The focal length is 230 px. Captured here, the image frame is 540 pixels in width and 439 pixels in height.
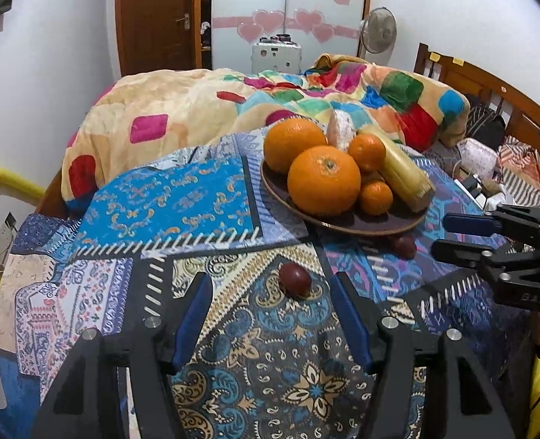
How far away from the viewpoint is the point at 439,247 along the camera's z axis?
0.457 ft

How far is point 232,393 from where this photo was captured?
0.107 metres

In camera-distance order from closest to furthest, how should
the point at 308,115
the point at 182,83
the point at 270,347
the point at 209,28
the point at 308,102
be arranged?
the point at 270,347 → the point at 308,115 → the point at 308,102 → the point at 182,83 → the point at 209,28

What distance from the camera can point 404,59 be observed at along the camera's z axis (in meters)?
1.270

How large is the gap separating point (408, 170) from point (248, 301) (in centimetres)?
18.0

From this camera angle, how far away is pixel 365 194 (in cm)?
19.5

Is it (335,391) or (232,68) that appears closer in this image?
(335,391)

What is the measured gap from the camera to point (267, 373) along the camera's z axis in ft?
0.386

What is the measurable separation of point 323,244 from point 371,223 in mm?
51

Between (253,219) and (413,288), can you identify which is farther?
(253,219)

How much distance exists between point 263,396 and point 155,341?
0.083m

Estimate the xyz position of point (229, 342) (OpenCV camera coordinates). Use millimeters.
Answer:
(-26, 79, 132)

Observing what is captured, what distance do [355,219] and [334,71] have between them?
3.117 ft

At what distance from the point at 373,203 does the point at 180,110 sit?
1.556ft

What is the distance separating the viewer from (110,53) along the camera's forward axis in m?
1.529

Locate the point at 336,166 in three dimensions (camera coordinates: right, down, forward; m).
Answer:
(0.052, -0.042, 0.174)

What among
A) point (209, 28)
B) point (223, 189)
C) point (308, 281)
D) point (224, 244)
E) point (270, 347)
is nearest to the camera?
point (270, 347)

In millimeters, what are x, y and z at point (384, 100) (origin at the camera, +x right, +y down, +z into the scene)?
(369, -382, 615)

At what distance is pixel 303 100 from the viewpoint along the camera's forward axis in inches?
22.78

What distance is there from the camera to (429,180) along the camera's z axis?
17.9 cm

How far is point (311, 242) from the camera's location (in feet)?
0.636

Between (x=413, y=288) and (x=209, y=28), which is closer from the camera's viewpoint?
(x=413, y=288)

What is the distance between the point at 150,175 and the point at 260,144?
0.747ft
